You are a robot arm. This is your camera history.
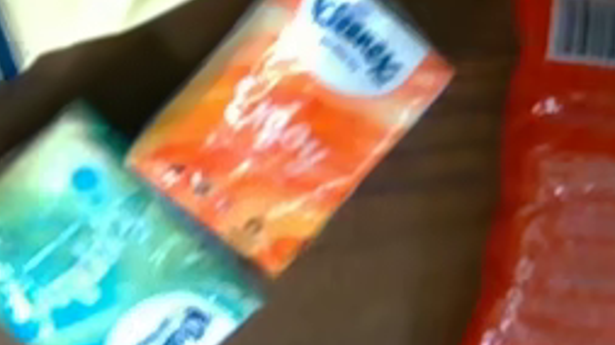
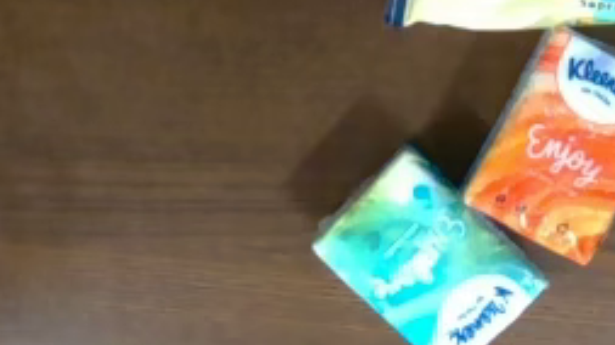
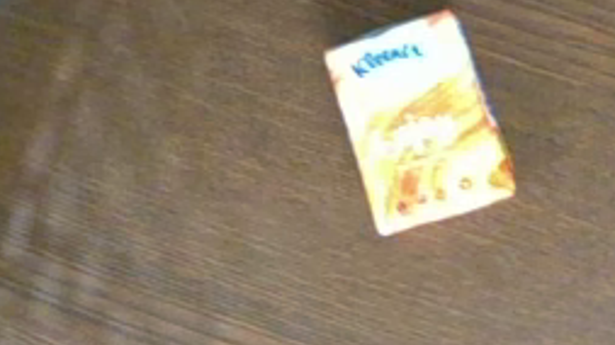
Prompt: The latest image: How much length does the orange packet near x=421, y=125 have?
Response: ~76 millimeters

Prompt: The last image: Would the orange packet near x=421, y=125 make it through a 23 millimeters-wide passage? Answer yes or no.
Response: no

